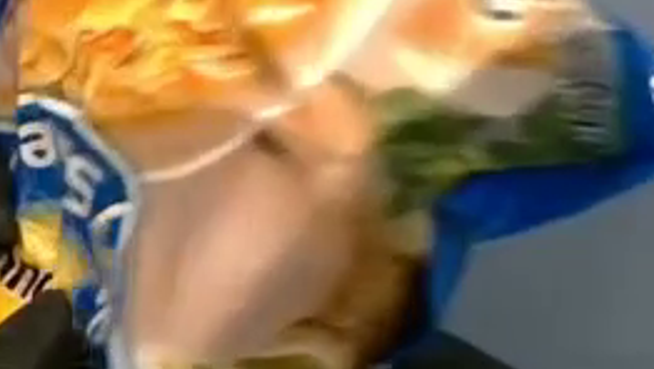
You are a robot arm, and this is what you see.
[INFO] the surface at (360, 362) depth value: 3.3 in
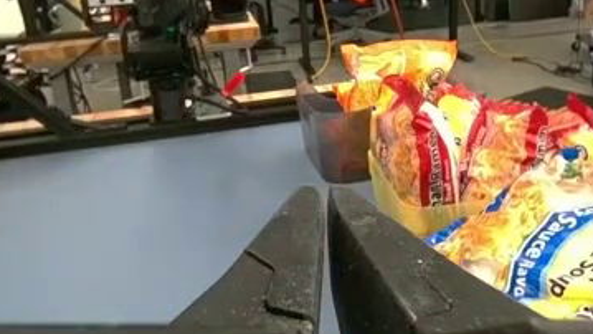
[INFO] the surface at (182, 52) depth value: 28.0 in
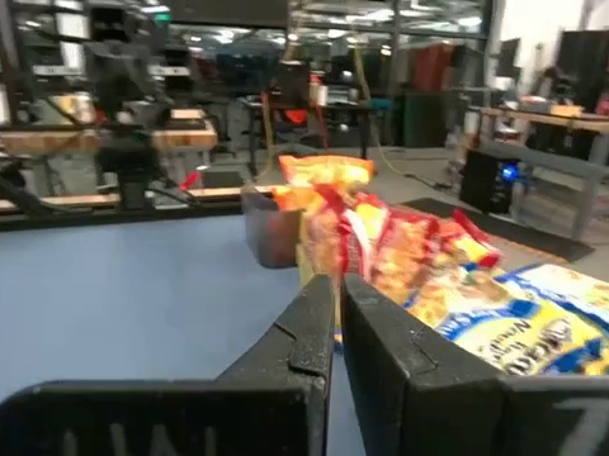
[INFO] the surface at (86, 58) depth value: 18.2 in
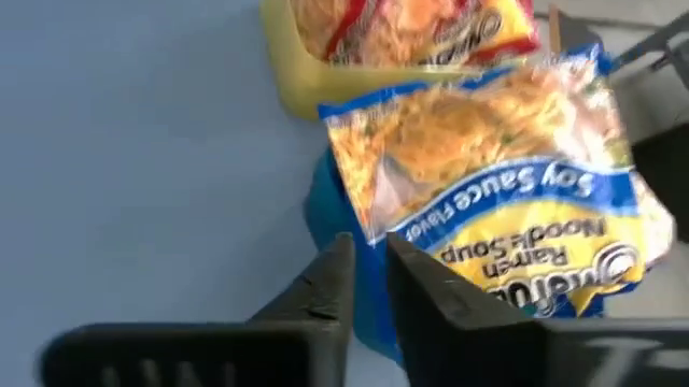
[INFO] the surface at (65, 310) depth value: 6.4 in
